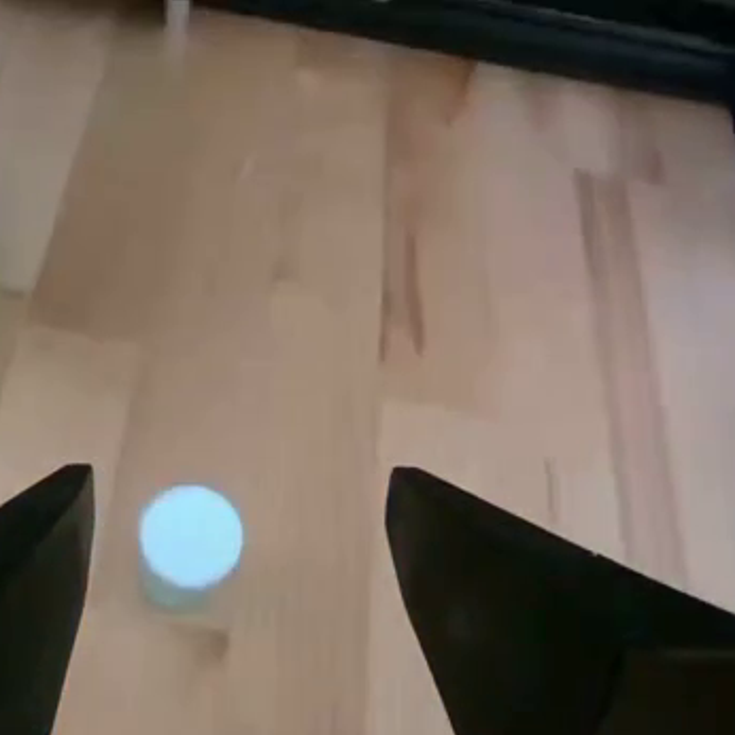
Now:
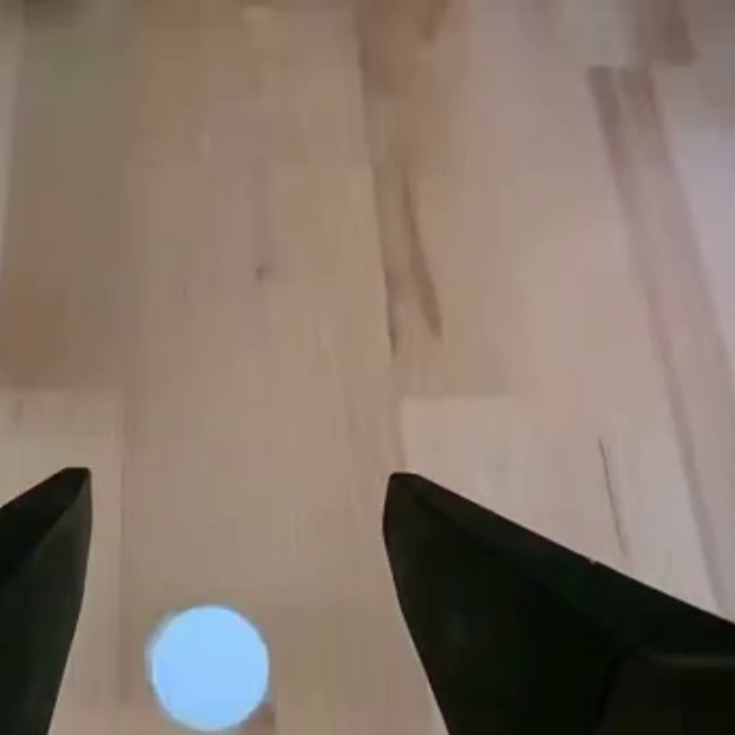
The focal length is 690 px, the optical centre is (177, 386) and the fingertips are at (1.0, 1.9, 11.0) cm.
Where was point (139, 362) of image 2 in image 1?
[160, 324]
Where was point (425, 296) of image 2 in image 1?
[415, 322]
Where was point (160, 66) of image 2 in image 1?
[220, 102]
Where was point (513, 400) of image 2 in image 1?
[479, 418]
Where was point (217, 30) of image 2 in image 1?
[274, 84]
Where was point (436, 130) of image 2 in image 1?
[443, 195]
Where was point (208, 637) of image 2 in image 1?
[195, 511]
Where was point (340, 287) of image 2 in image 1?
[344, 301]
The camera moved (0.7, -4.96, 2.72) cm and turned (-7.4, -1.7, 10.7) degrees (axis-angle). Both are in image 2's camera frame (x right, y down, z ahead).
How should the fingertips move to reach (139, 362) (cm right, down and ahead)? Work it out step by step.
In image 1: (160, 324)
Lens distortion: small
Corrected for the turn = (160, 324) rotated by (7.4, 1.7, -10.7) degrees = (160, 236)
Parallax in y = 236 - 362 = -126 px
Pixels from centre = 236 - 386 = -150 px
Depth = (focal length * move down - pixels from centre * move ahead) / parallax = (690 * (-4.96) - (-150) * 2.72) / (-126) = (-3422.4 - (-408)) / (-126) = -3014.4 / (-126) = 23.9 cm
Right of the camera = (x - centre x) * depth / focal length = (139 - 177) * 23.9 / 690 = -1.3 cm
Down from the camera = (y - centre y) * depth / focal length = (362 - 386) * 23.9 / 690 = -0.8 cm
Offset = (right, down, depth) - fingertips = (-1.3, -0.8, 23.9) - (1.0, 1.9, 11.0) = (-2.3, -2.7, 12.9) cm
Between the fingers? no
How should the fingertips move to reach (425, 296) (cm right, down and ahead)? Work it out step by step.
In image 1: (415, 322)
Lens distortion: small
Corrected for the turn = (415, 322) rotated by (7.4, 1.7, -10.7) degrees = (419, 183)
Parallax in y = 183 - 296 = -113 px
Pixels from centre = 183 - 386 = -203 px
Depth = (focal length * move down - pixels from centre * move ahead) / parallax = (690 * (-4.96) - (-203) * 2.72) / (-113) = (-3422.4 - (-552.16)) / (-113) = -2870.24 / (-113) = 25.4 cm
Right of the camera = (x - centre x) * depth / focal length = (425 - 177) * 25.4 / 690 = 9.1 cm
Down from the camera = (y - centre y) * depth / focal length = (296 - 386) * 25.4 / 690 = -3.3 cm
Offset = (right, down, depth) - fingertips = (9.1, -3.3, 25.4) - (1.0, 1.9, 11.0) = (8.1, -5.2, 14.4) cm
Between the fingers? no
